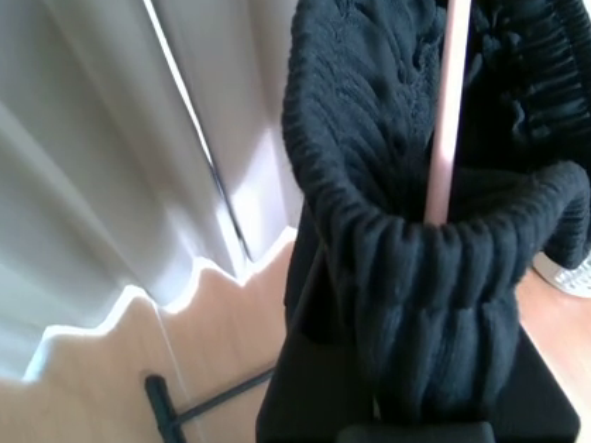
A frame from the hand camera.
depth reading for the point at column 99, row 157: 76 cm
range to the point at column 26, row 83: 61 cm
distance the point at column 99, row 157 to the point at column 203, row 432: 69 cm
